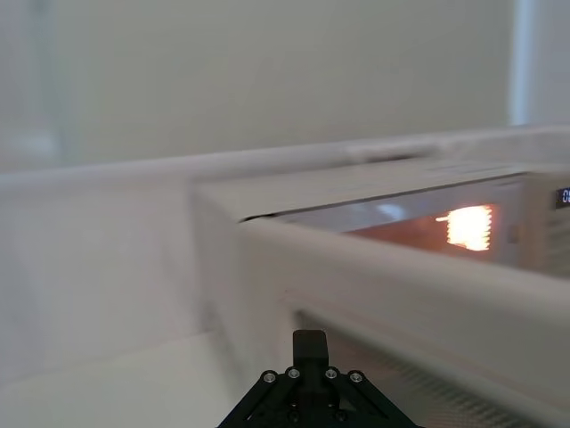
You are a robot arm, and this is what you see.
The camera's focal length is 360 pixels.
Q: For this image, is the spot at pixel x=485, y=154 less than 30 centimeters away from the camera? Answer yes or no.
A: no
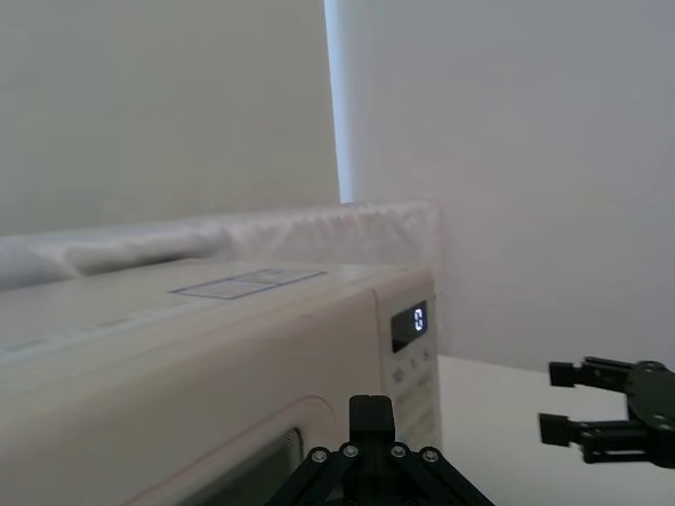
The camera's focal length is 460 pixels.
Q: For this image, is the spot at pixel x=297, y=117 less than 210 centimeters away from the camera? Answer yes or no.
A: yes
